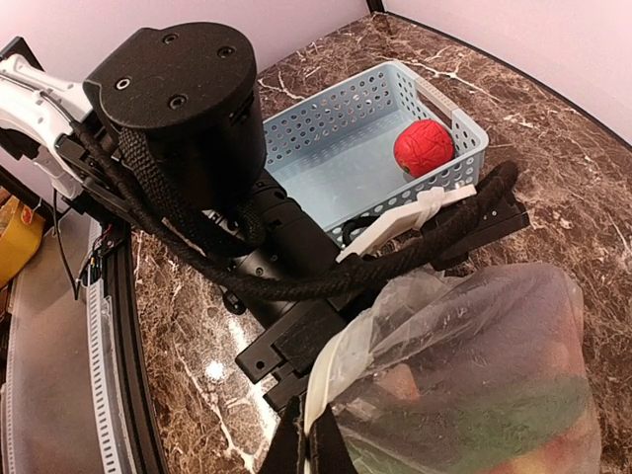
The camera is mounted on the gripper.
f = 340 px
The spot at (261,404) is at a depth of 12.8 inches.
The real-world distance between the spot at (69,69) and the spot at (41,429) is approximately 28.4 inches.
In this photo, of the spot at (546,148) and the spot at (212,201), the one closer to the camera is the spot at (212,201).
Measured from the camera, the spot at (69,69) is 21.3 inches away.
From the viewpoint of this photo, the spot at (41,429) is 16.3 inches away.
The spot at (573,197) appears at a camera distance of 11.9 inches.
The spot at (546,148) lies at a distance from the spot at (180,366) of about 21.2 inches.
